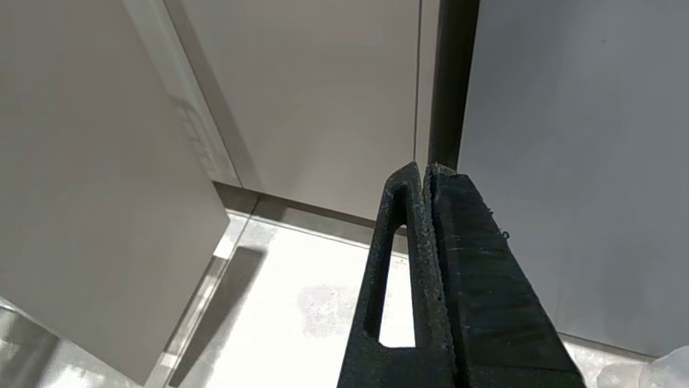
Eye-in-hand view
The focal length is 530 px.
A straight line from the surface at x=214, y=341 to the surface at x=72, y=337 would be 24.4cm long.
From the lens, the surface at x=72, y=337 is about 60.9cm away.
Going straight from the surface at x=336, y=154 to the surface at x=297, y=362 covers 31.6cm.
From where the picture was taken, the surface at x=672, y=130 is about 40.9cm away.
